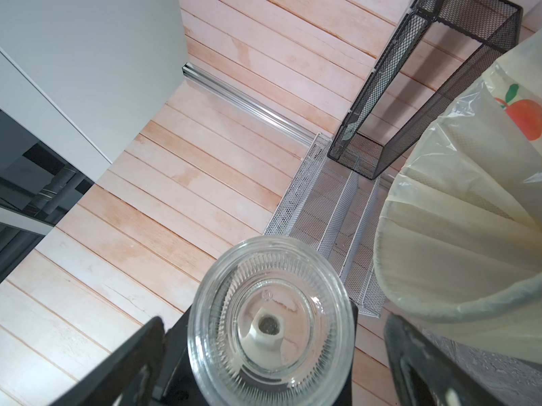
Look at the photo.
1. The plank wall @ (212, 158): less than 130 cm from camera? (yes/no)
Yes.
2. The bin @ (442, 310): less than 7 cm from camera? (yes/no)
No.
3. The cream orange-print liner @ (476, 228): less than 10 cm from camera? (yes/no)
No.
